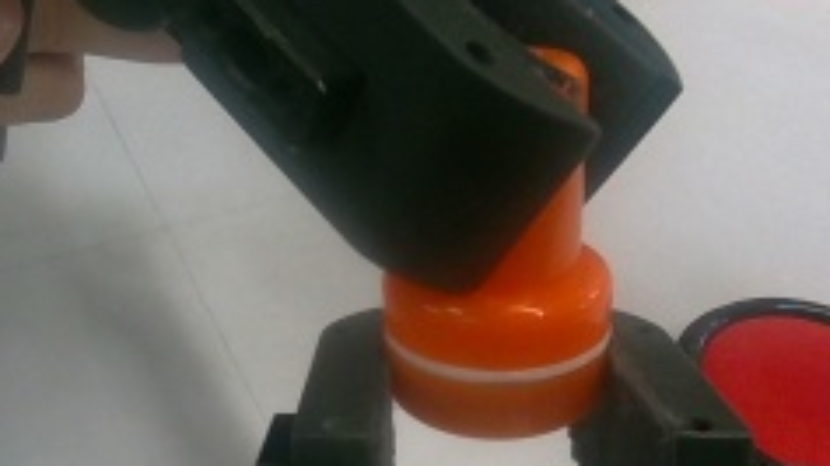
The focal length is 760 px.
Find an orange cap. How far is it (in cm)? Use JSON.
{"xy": [499, 345], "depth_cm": 8.0}
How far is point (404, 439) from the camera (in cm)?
18.4
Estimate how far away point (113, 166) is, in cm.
26.3
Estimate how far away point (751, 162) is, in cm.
28.2
